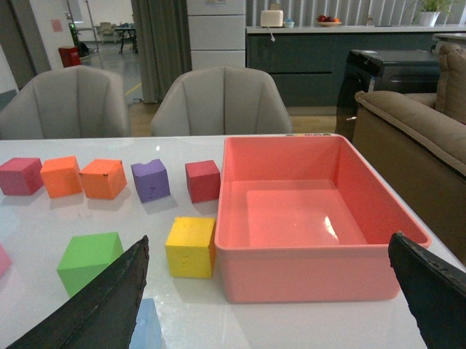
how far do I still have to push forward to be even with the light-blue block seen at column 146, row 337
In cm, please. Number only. 8.5
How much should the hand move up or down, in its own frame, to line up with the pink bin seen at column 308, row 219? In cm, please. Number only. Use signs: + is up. -25.7
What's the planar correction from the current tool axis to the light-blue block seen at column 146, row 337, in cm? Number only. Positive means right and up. -9.1, -19.9
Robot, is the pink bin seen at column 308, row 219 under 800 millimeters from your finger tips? Yes.
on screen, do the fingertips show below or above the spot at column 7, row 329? Above.
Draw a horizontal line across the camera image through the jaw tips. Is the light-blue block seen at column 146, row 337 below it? Yes.
